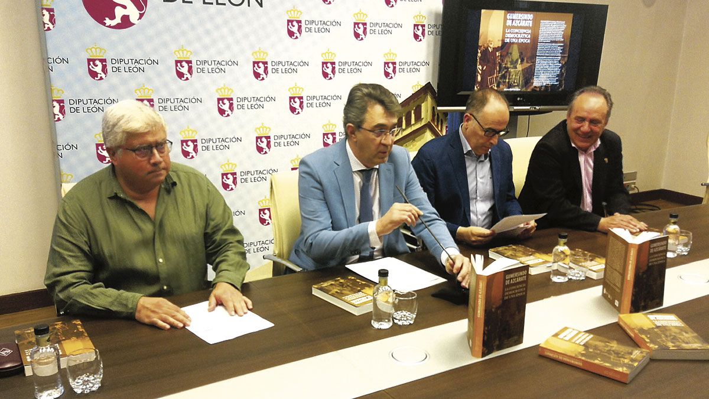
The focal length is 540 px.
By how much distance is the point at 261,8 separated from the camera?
3.45 metres

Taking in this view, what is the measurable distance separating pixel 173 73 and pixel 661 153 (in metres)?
5.09

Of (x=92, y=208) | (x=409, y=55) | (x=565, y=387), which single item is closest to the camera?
(x=565, y=387)

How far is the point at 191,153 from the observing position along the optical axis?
3416 millimetres

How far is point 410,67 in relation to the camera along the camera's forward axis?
4102mm

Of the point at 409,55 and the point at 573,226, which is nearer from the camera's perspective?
the point at 573,226

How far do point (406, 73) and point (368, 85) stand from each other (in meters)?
1.98

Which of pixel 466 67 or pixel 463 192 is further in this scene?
pixel 466 67

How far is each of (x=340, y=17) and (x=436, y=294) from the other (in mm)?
2562

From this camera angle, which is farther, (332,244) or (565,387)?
(332,244)

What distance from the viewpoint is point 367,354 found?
4.56 ft

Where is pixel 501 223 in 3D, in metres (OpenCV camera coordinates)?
(0.58, 0.09, 2.14)

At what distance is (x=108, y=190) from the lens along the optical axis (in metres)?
1.85

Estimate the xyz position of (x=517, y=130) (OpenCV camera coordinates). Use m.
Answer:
(1.46, -0.62, 4.87)

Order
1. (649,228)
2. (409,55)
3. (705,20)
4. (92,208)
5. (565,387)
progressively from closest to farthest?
(565,387), (92,208), (649,228), (409,55), (705,20)

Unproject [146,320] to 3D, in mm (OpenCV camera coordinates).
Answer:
(-590, 343, 1534)

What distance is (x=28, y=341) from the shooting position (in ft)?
4.61

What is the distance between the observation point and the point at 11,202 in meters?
3.10

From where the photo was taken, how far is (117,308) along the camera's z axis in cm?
156

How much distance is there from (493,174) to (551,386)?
1.66 m

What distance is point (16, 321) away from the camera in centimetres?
309

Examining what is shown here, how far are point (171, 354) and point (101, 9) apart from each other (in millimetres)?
2366

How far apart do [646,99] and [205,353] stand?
552 cm
